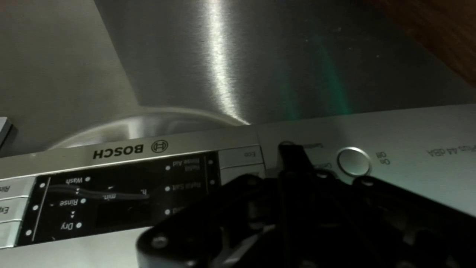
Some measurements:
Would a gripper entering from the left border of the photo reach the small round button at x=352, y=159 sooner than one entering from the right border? No.
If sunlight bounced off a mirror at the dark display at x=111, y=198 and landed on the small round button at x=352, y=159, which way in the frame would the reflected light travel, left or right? Right.
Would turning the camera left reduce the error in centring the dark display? Yes.
